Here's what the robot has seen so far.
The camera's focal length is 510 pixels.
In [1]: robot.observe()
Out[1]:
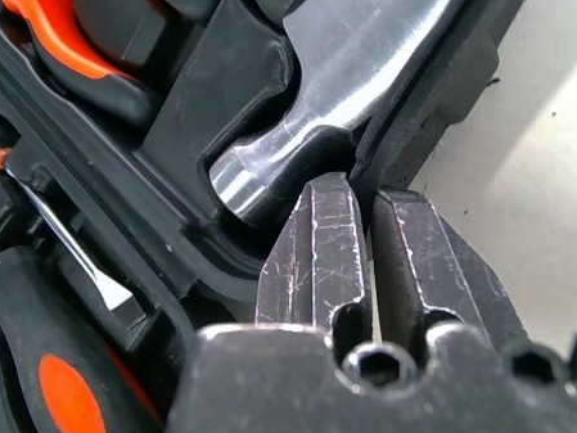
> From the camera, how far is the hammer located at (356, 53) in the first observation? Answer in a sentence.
Its depth is about 94 millimetres.
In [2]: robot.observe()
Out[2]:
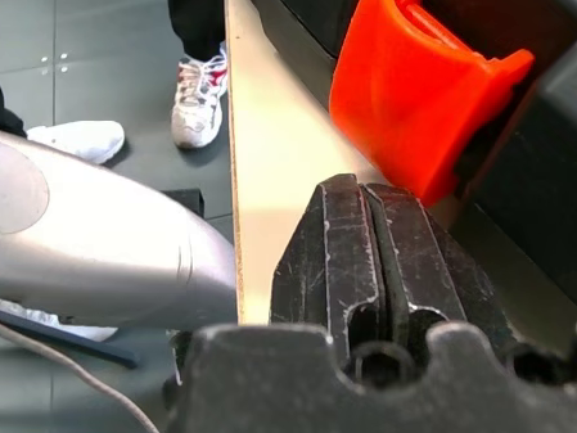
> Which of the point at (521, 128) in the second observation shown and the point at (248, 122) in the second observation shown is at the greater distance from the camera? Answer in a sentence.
The point at (248, 122) in the second observation shown sits farther back.
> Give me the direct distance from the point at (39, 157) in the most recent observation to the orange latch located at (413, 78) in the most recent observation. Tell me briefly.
Estimated: 247 millimetres.
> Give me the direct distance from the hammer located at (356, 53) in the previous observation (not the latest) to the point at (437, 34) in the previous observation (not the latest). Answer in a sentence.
It's about 16 millimetres.
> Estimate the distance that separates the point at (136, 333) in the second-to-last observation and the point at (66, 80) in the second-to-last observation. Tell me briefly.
81 millimetres
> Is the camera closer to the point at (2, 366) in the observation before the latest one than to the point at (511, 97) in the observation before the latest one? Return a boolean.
false
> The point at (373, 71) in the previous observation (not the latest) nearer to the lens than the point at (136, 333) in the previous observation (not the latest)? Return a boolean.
true
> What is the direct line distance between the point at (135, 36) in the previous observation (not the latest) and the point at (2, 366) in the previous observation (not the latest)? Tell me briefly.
Close to 111 millimetres.
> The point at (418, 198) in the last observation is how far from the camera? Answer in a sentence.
I'd say 85 millimetres.
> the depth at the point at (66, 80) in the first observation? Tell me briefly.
Close to 162 millimetres.
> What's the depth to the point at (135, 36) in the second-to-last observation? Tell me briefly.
Looks like 155 millimetres.
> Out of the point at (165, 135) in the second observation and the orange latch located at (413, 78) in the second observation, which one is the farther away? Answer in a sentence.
That's the point at (165, 135) in the second observation.
